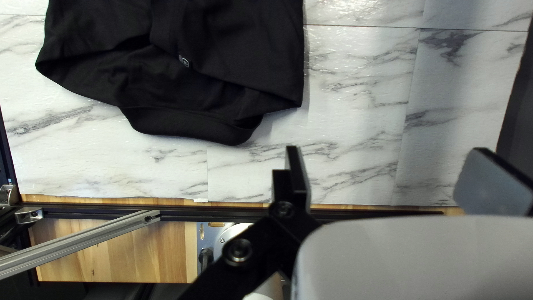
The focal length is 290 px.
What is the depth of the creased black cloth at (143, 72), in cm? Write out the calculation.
Real size ≈ 35.9 cm
Endpoints: (41, 72), (303, 72)
Apparent size = 303 - 41 = 262 px
Depth = focal length * real size / apparent size = 290 * 35.9 / 262 = 39.7 cm
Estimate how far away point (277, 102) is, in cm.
41.7
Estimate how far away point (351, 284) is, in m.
0.063
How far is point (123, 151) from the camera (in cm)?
45.6
